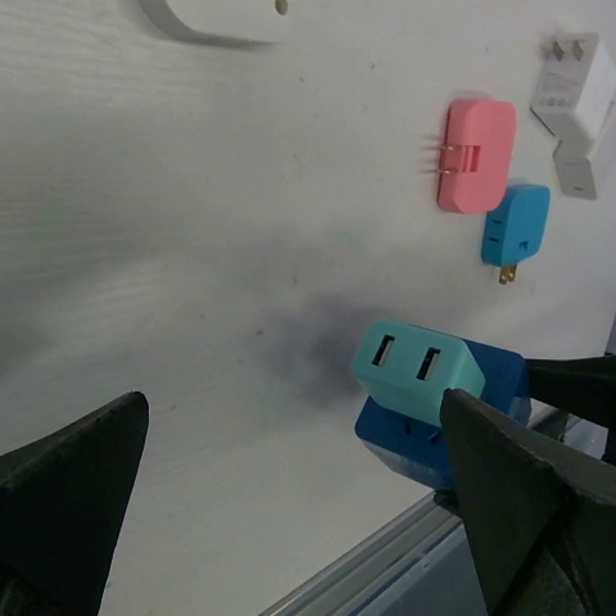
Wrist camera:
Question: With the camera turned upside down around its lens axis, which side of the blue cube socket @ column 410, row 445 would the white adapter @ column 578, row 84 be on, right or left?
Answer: Left.

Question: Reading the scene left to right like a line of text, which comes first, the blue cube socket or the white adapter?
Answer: The blue cube socket.

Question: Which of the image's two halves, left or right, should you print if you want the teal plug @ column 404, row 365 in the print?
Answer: Right.

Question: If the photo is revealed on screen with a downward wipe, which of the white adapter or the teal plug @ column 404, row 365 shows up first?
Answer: The white adapter.

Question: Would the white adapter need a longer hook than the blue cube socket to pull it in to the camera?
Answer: Yes.

